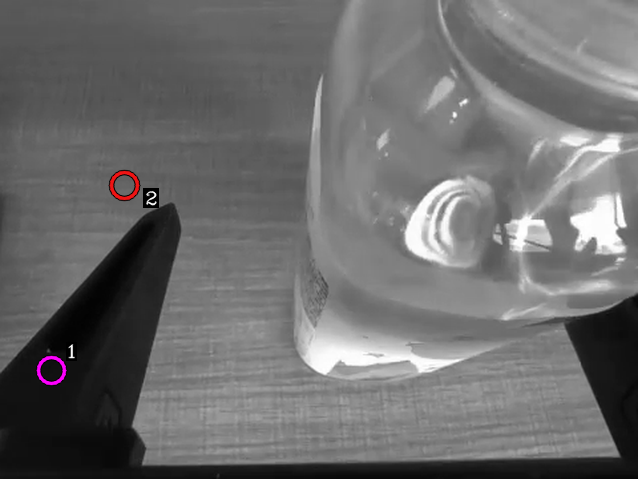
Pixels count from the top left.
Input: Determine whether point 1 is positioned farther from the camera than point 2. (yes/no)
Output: No.
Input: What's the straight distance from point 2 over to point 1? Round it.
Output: 16cm.
